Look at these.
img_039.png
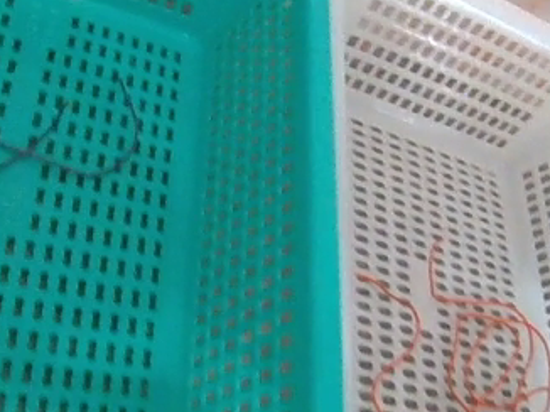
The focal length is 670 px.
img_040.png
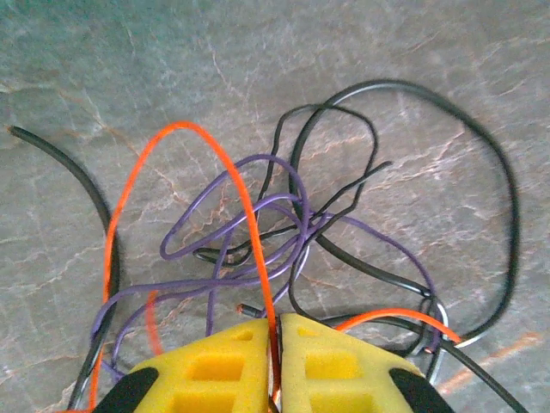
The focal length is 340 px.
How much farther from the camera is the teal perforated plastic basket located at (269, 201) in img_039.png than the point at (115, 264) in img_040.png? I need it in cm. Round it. 19 centimetres.
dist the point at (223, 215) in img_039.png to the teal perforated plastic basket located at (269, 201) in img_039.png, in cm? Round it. 4 centimetres.
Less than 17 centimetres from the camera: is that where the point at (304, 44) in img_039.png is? No.
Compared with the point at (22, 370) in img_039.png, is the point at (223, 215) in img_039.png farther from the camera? Yes.
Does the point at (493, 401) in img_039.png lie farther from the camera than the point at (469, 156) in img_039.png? No.
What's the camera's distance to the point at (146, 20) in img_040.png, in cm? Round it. 12 centimetres.
